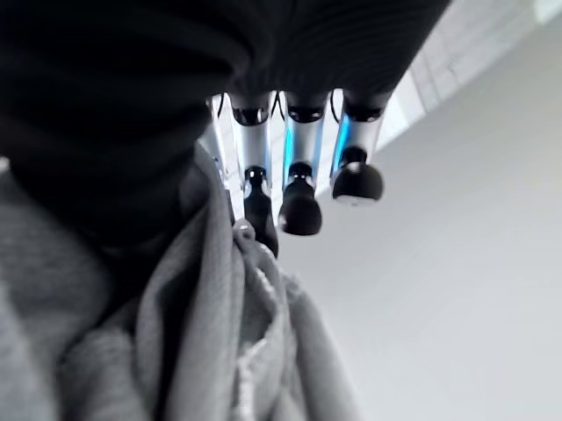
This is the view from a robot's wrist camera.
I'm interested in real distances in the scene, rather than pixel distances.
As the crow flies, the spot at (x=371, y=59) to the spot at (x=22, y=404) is 4.0 inches.
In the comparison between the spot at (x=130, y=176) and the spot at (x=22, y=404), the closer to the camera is the spot at (x=22, y=404).
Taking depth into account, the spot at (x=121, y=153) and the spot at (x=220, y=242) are 1.2 inches apart.
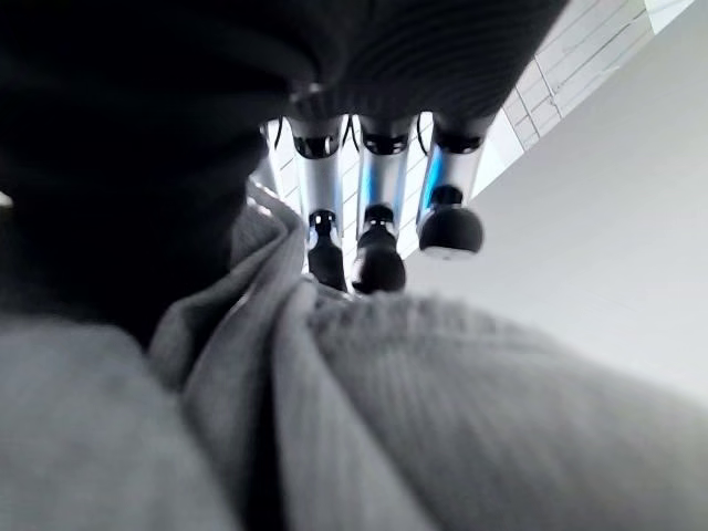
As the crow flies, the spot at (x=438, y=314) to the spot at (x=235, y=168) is 1.9 inches.
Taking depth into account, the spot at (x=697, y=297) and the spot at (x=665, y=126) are 12.0 inches apart.
